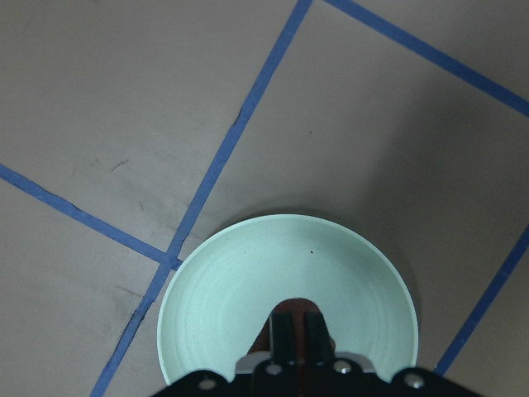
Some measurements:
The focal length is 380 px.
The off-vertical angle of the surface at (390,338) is 52°.
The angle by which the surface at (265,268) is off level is 1°.
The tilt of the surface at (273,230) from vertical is 45°.
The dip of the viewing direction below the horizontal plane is 83°.
